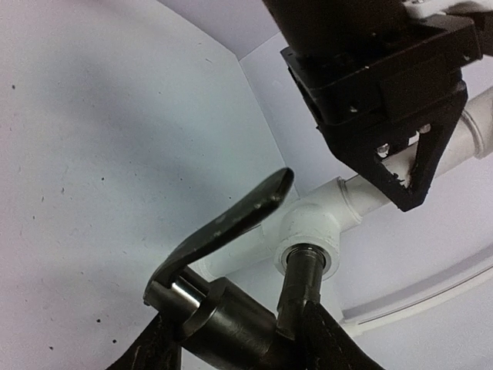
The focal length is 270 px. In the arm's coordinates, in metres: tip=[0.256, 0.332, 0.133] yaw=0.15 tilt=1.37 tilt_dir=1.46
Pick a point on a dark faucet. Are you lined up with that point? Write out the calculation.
Dark faucet: at (224, 309)
Spot straight below the gripper: (246, 318)
Gap right in the image ≈ -0.020 m
Gap up in the image ≈ -0.002 m
Image right, in the arm's axes = (cos(yaw), sin(yaw)) = (cos(0.15), sin(0.15)) = (0.989, 0.149)
Image up, in the arm's axes = (-sin(yaw), cos(yaw)) = (-0.149, 0.989)
Move = gap right × image right + gap up × image up = -0.020 × (0.989, 0.149) + (-0.002) × (-0.149, 0.989) = (-0.019, -0.005) m
Target = tip + move = (0.256, 0.332) + (-0.019, -0.005) = (0.237, 0.327) m
Distance to move = √((-0.019)² + (-0.005)²) = 0.01965 m
Lined up (within 0.02 m)? 0.01965 < 0.02, so yes
